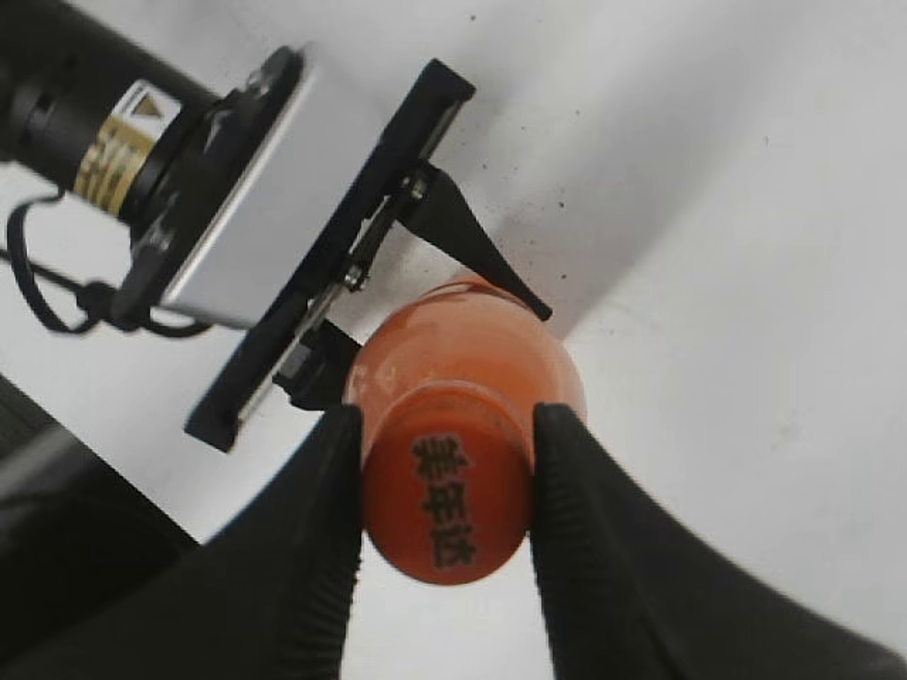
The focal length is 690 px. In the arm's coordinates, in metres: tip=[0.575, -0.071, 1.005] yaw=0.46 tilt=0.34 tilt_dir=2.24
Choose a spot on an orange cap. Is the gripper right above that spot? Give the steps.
Orange cap: at (442, 489)
Spot straight below the gripper: (449, 459)
Gap right in the picture ≈ 0.000 m
Gap up in the picture ≈ -0.001 m
Picture right, in the arm's axes = (cos(yaw), sin(yaw)) = (cos(0.46), sin(0.46)) = (0.896, 0.444)
Picture up, in the arm's axes = (-sin(yaw), cos(yaw)) = (-0.444, 0.896)
Move = gap right × picture right + gap up × picture up = 0.000 × (0.896, 0.444) + (-0.001) × (-0.444, 0.896) = (0.000, -0.001) m
Goal = tip + move = (0.575, -0.071) + (0.000, -0.001) = (0.575, -0.072) m
Length of the move = √(0.000² + (-0.001)²) = 0.001 m
Lined up (within 0.02 m)? 0.001 < 0.02, so yes
